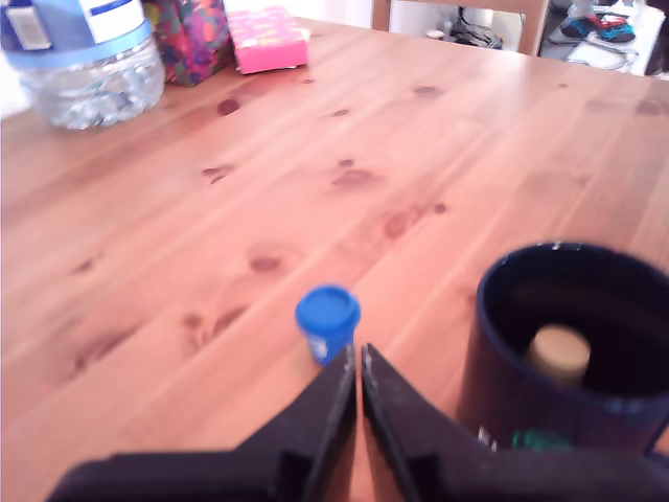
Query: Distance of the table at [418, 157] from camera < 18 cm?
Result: no
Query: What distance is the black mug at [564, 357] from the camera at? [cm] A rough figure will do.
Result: It's 21 cm away.
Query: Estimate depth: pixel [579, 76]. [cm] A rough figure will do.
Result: 55 cm or so.
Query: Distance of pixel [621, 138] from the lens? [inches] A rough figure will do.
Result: Pixel [621, 138] sits about 18 in away.
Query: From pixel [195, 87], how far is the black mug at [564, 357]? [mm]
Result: About 548 mm apart.
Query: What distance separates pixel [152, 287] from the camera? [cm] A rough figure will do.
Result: About 34 cm.
